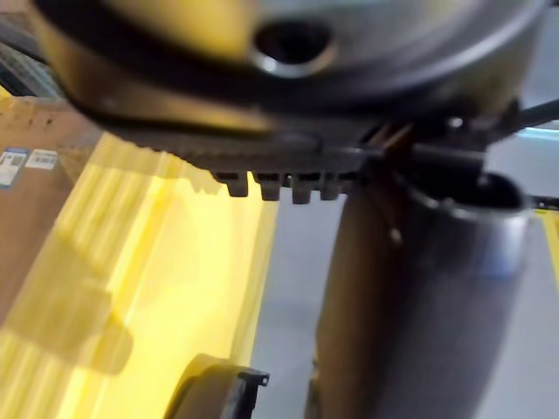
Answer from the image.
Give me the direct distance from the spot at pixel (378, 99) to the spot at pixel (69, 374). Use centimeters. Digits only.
15.7
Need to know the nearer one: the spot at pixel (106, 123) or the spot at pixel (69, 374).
spot at pixel (106, 123)
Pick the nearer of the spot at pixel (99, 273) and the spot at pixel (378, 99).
spot at pixel (378, 99)
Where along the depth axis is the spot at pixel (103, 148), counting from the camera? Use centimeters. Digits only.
14.3
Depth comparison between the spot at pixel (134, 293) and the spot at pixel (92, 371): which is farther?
spot at pixel (134, 293)
